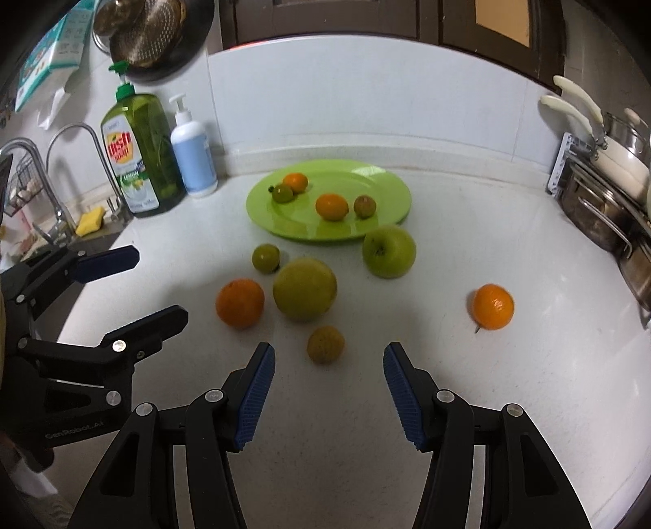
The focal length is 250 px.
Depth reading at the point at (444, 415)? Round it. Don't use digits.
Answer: seven centimetres
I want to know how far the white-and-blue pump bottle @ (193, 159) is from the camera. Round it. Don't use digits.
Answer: thirty-two centimetres
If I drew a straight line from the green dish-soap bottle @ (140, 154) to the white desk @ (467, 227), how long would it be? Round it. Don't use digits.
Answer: forty-nine centimetres
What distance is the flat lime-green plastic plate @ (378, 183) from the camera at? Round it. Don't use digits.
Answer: thirty-four centimetres
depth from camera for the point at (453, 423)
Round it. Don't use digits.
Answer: six centimetres
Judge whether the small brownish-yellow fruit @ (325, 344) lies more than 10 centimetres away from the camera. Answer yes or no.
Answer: yes
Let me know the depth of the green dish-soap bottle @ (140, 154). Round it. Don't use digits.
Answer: twenty-seven centimetres
